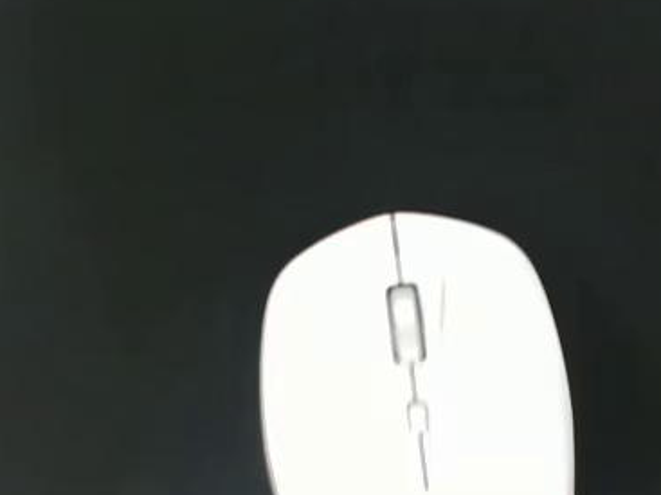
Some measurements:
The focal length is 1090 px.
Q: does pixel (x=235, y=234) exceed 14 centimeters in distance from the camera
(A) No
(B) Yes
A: B
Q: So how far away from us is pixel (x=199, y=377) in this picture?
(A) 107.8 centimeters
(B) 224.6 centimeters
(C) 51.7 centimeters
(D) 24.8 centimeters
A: D
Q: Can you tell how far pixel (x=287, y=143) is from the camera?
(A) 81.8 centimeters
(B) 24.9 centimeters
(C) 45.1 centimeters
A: B
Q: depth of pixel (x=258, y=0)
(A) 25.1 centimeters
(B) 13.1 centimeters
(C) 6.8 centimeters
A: A
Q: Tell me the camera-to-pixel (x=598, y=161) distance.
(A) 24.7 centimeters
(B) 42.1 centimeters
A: A
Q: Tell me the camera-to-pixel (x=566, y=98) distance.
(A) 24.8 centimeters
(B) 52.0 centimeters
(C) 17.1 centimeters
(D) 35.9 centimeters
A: A
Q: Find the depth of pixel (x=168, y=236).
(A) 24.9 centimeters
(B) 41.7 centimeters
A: A
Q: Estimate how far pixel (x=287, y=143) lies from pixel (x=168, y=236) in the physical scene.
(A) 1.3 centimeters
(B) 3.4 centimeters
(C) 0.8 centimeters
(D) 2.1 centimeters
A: B
